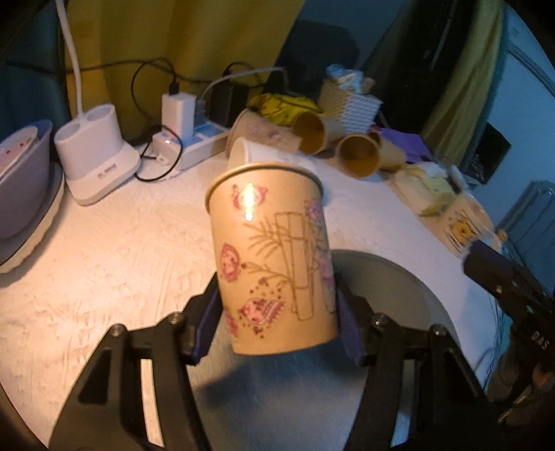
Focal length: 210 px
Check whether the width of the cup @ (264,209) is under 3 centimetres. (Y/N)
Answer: N
